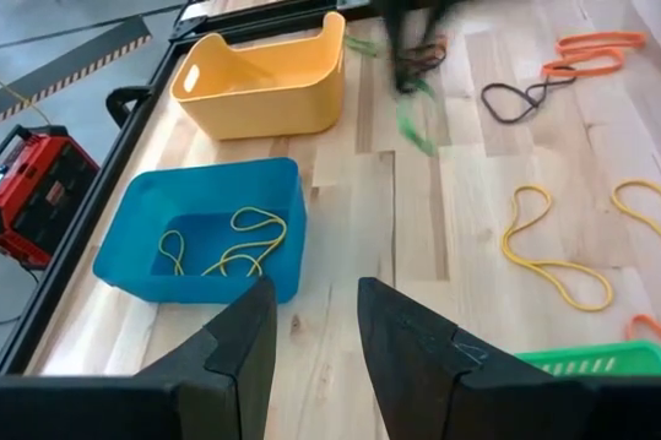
To look directly at the blue basket at (184, 200), should a person sharing the camera's viewpoint turn left or right?
[A] right
[B] left
=> [B] left
Which way does the blue basket at (184, 200) travel if it's shoved outward, away from the photo's middle, left or right?
[A] left
[B] right
=> [A] left
